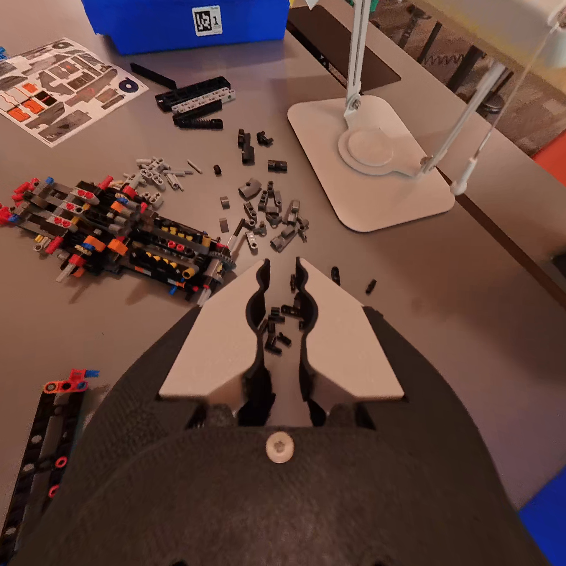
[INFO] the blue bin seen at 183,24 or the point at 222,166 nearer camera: the point at 222,166
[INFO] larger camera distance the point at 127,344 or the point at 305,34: the point at 305,34
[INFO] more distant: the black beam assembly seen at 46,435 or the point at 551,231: the point at 551,231
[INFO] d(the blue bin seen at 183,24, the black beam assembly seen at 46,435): 51.2 centimeters
